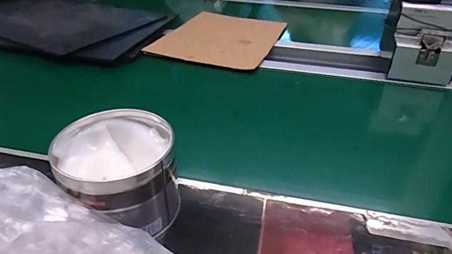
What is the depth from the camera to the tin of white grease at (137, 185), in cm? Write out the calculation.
Edges: (50, 169), (176, 169)
Real span parallel to the image plane ≈ 14.3 cm
Apparent span = 176 − 50 = 126 px
Focal length ≈ 350 px
Depth = focal length × real span ÷ apparent span = 350 × 14.3 ÷ 126 = 39.7 cm
